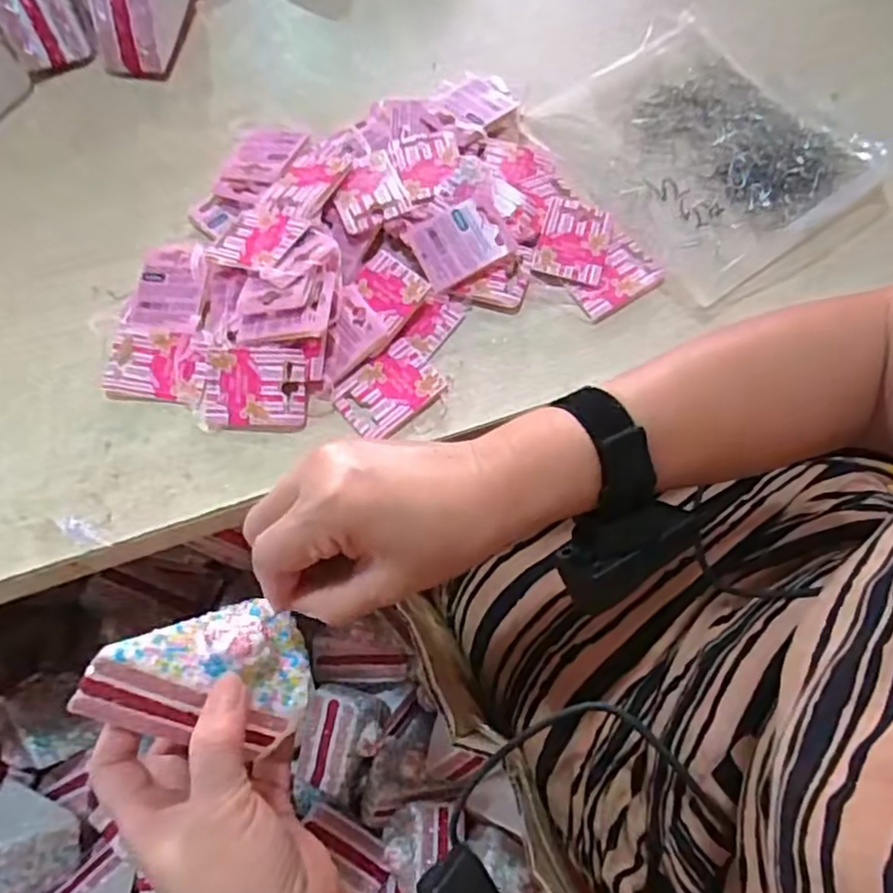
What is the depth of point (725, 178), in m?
0.453
